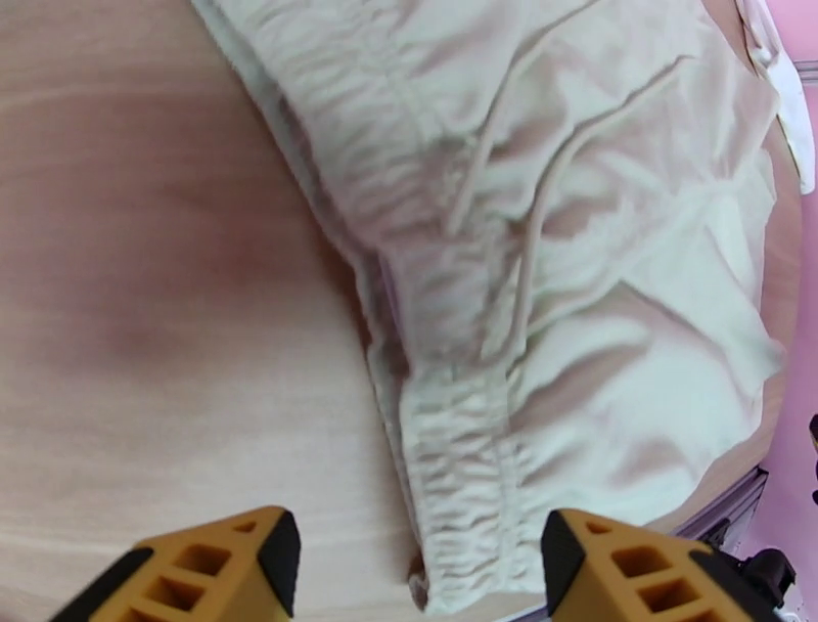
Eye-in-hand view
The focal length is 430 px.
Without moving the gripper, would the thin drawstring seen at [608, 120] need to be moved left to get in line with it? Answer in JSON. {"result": true}
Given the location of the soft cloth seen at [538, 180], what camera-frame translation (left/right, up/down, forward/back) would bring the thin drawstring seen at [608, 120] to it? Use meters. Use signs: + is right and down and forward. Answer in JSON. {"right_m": -0.053, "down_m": 0.049, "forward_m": -0.029}
